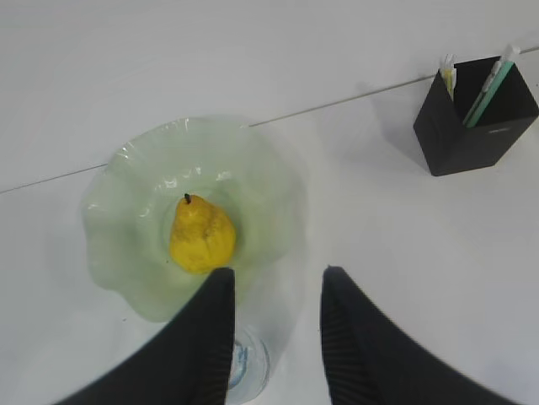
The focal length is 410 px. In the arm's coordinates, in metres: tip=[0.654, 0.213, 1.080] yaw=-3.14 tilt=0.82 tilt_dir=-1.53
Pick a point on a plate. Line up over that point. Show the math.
Plate: at (109, 245)
Going straight down, the gripper lands at: (287, 363)
Error right in the picture ≈ -0.179 m
Error up in the picture ≈ 0.106 m
Picture right, in the arm's axes = (cos(yaw), sin(yaw)) = (cos(-3.14), sin(-3.14)) = (-1.000, -0.002)
Picture up, in the arm's axes = (-sin(yaw), cos(yaw)) = (0.002, -1.000)
Move = error right * picture right + error up * picture up = -0.179 * (-1.000, -0.002) + 0.106 * (0.002, -1.000) = (0.179, -0.106) m
New position = tip + move = (0.654, 0.213) + (0.179, -0.106) = (0.833, 0.107) m
Length of the move = sqrt(0.179^2 + (-0.106)^2) = 0.208 m
Lined up already (within 0.02 m)? 0.208 >= 0.02, so no
